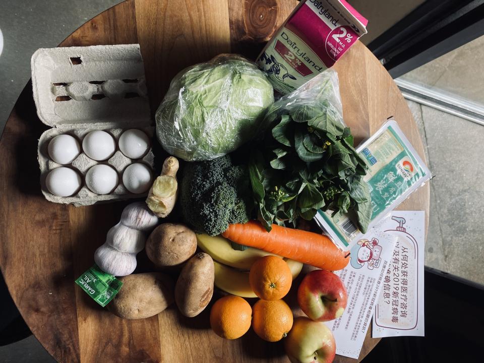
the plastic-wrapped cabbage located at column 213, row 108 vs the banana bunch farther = The banana bunch.
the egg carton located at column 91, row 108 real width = 15.3 cm.
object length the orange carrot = 17.6 cm.
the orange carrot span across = 4.0 cm.
